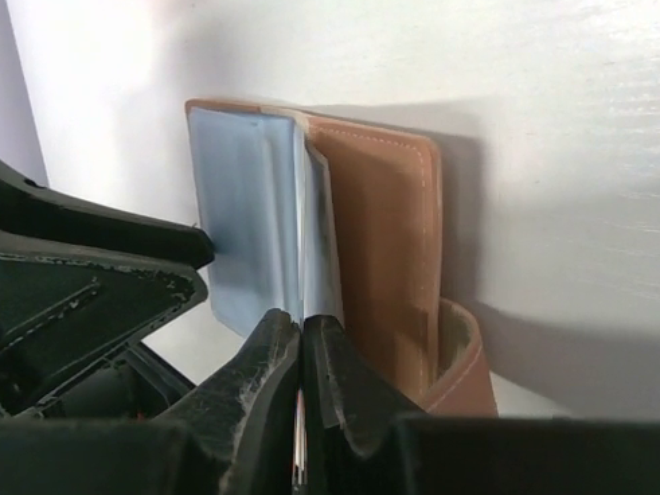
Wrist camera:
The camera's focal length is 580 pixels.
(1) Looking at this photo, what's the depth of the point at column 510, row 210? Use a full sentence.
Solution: In this image, the depth of the point at column 510, row 210 is roughly 13.6 centimeters.
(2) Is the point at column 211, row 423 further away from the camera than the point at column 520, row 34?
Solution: nope
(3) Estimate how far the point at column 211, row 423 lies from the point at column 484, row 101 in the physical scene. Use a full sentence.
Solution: The 3D distance between the point at column 484, row 101 and the point at column 211, row 423 comes to 9.7 centimeters.
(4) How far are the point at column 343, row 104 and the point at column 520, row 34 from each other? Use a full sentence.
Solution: The straight-line distance between the point at column 343, row 104 and the point at column 520, row 34 is 6.5 centimeters.
